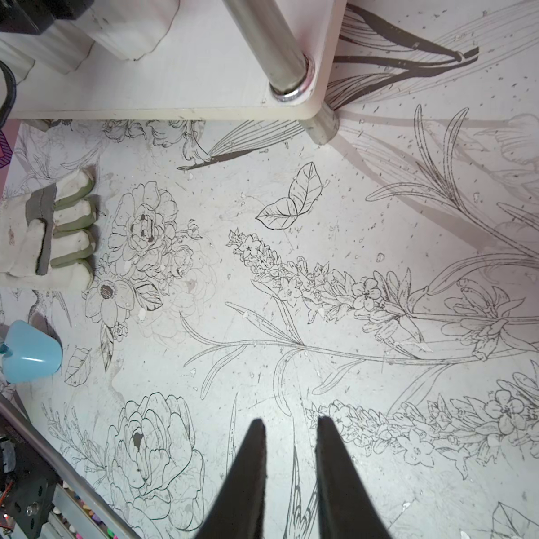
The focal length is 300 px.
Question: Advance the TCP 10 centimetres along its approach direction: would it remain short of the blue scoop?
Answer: yes

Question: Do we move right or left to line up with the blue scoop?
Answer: Left, no doubt.

